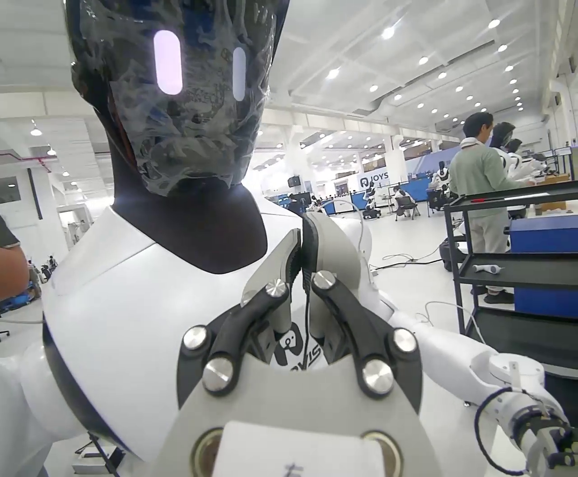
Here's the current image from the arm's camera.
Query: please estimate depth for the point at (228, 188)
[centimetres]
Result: The depth is 22.1 centimetres.
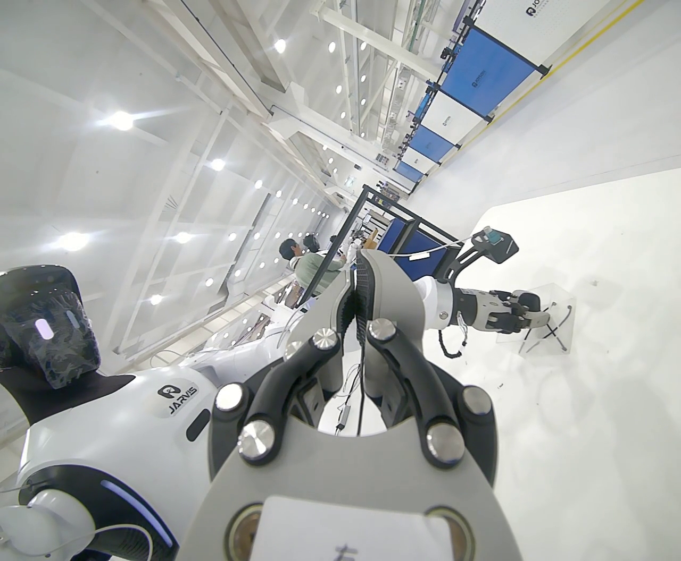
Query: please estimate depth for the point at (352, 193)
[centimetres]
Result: The depth is 617.1 centimetres.
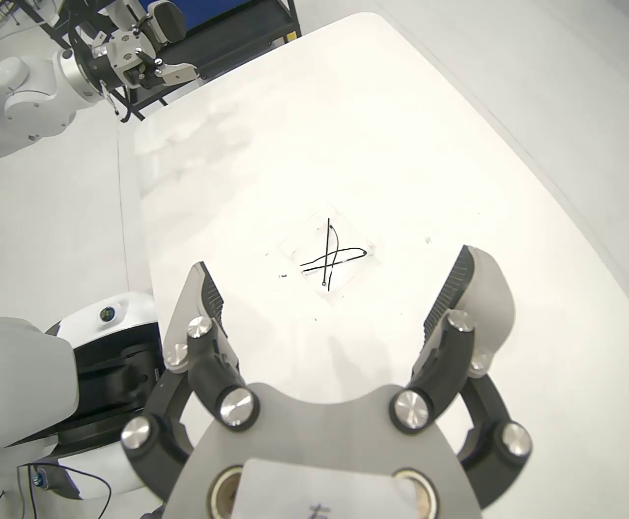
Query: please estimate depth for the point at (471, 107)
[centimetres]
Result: The depth is 36.0 centimetres.
